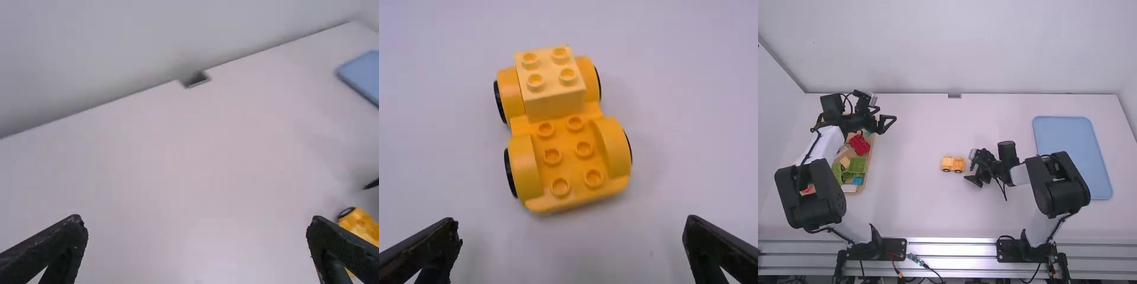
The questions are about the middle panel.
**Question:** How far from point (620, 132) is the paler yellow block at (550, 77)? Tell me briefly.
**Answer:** The straight-line distance between the paler yellow block at (550, 77) and point (620, 132) is 45 mm.

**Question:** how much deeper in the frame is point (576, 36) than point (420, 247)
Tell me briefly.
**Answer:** The distance from the camera to point (576, 36) exceeds that to point (420, 247) by 121 mm.

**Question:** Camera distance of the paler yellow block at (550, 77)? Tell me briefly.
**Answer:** The camera sees the paler yellow block at (550, 77) at a depth of 118 mm.

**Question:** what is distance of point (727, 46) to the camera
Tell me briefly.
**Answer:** The camera is separated from point (727, 46) by 192 mm.

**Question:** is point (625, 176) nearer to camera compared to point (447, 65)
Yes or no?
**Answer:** Yes.

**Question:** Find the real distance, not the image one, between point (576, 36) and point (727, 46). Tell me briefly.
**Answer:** Straight-line distance, point (576, 36) to point (727, 46): 126 mm.

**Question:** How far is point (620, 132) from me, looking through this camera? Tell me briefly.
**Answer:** From the lens, point (620, 132) is about 111 mm away.

